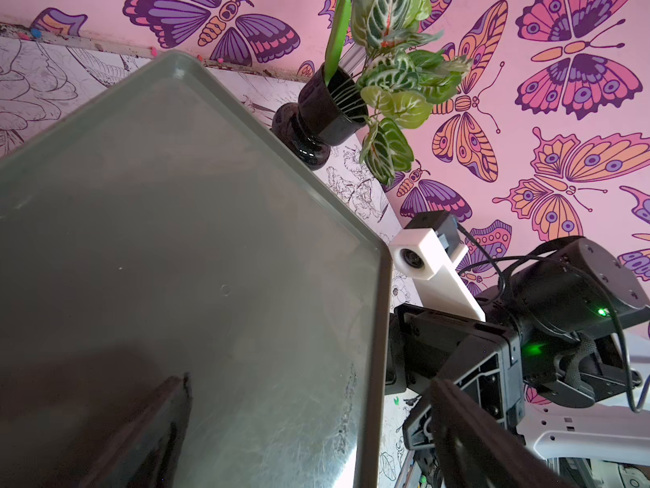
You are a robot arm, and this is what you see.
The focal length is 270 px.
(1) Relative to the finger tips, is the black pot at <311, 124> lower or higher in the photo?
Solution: The black pot at <311, 124> is higher in the photo.
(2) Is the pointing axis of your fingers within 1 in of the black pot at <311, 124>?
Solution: No
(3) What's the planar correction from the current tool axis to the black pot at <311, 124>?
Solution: Shift 1 mm to the right and 51 mm up.
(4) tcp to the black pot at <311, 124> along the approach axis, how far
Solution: I'd say 330 mm.
